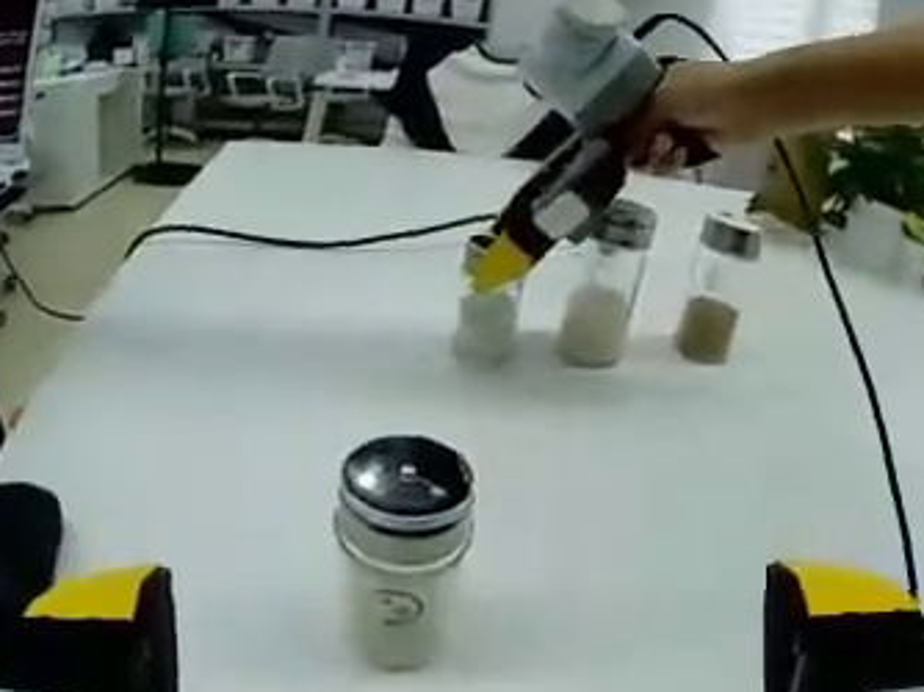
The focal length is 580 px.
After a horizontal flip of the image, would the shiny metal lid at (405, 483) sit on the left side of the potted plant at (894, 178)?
no
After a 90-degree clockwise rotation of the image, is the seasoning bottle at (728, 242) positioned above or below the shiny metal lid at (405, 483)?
below
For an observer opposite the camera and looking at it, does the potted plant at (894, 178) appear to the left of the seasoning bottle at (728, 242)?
yes
